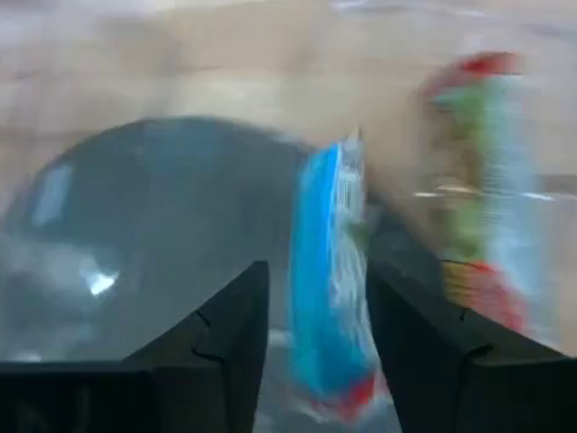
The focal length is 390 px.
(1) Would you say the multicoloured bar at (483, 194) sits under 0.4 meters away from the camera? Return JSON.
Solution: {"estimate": true}
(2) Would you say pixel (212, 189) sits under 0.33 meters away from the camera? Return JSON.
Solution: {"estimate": true}
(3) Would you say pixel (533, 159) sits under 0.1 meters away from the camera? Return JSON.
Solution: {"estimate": false}
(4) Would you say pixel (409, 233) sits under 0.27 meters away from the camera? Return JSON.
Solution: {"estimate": true}
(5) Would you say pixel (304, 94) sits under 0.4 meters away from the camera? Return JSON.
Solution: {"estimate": true}
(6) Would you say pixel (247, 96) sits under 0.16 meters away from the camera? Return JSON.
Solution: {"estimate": false}
